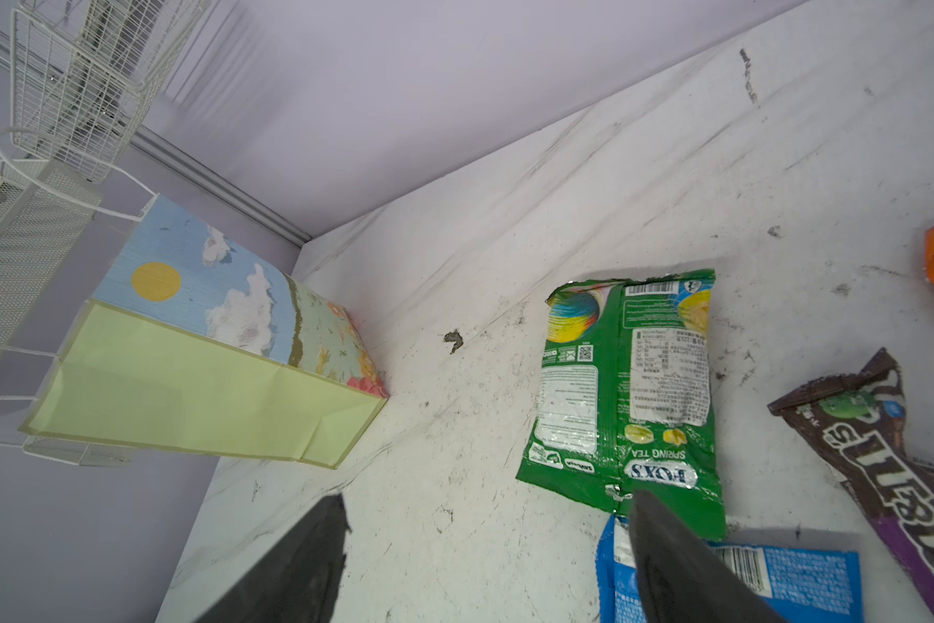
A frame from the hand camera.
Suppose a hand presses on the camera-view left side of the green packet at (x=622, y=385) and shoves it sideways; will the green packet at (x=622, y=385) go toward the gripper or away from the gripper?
away from the gripper

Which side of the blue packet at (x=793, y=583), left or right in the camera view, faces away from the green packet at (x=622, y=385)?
right

